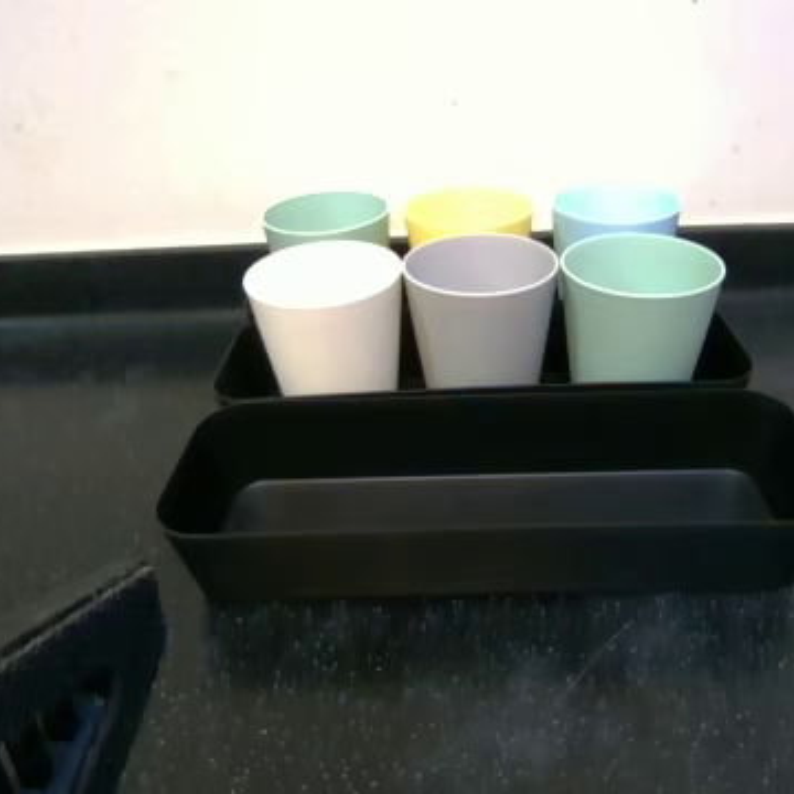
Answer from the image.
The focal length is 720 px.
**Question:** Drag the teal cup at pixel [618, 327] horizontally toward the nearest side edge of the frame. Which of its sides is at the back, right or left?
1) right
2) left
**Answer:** 2)

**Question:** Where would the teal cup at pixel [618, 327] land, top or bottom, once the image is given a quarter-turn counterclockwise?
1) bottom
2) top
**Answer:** 2)

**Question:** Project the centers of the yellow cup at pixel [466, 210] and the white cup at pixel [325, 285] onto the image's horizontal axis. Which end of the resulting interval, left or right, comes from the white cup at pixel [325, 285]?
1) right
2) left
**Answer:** 2)

